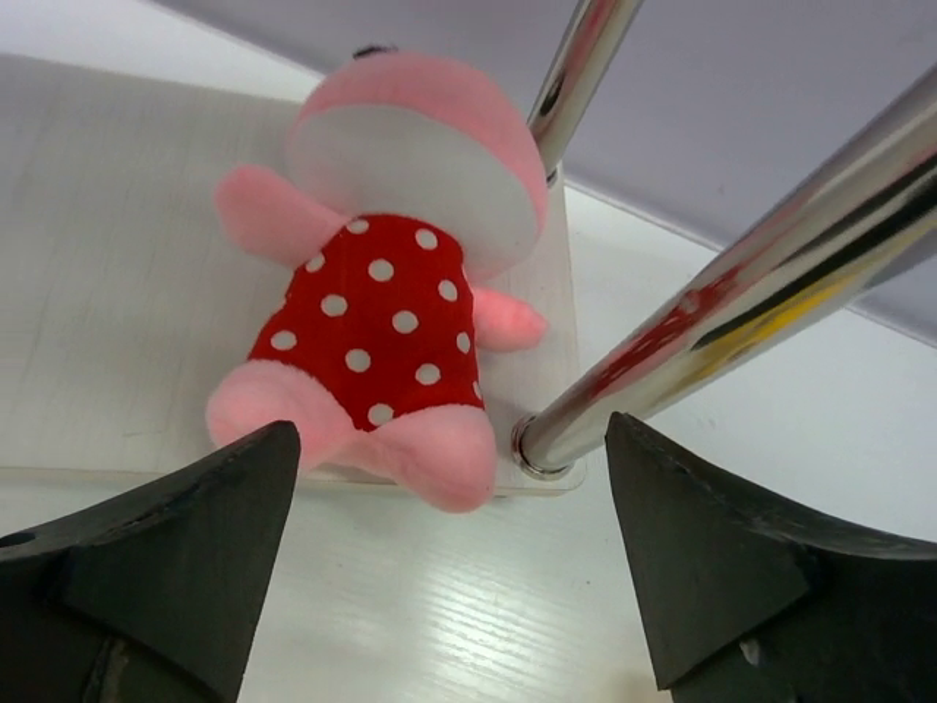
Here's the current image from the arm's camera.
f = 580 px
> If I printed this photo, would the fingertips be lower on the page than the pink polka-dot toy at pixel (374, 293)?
yes
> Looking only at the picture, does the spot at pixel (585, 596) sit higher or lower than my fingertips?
lower
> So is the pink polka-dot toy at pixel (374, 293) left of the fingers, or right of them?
left
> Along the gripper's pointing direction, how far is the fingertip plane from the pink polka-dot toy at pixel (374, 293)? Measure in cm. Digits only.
6.1
